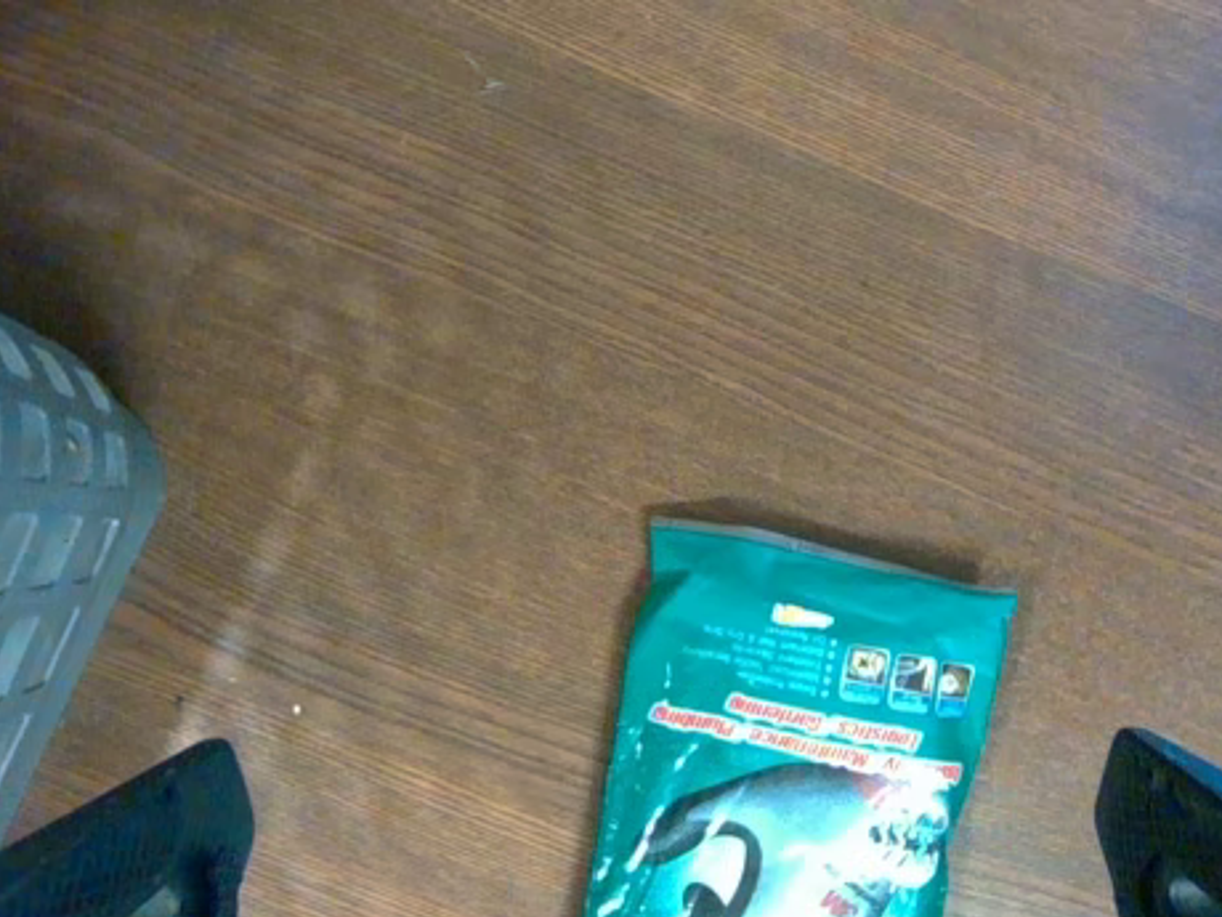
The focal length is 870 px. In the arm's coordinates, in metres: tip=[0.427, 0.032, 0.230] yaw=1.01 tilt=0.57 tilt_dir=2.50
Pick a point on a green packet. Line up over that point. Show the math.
Green packet: pixel (816, 655)
Where the gripper would land: (647, 636)
Gap right in the picture ~ 0.062 m
Gap up in the picture ~ -0.006 m
Picture right, in the arm's axes = (cos(yaw), sin(yaw)) = (cos(1.01), sin(1.01)) = (0.532, 0.847)
Picture up, in the arm's axes = (-sin(yaw), cos(yaw)) = (-0.847, 0.532)
Move = gap right * picture right + gap up * picture up = 0.062 * (0.532, 0.847) + (-0.006) * (-0.847, 0.532) = (0.038, 0.049) m
Goal = tip + move = (0.427, 0.032) + (0.038, 0.049) = (0.465, 0.081) m
Length of the move = sqrt(0.038**2 + 0.049**2) = 0.062 m
Lined up already (within 0.02 m)? 0.062 >= 0.02, so no
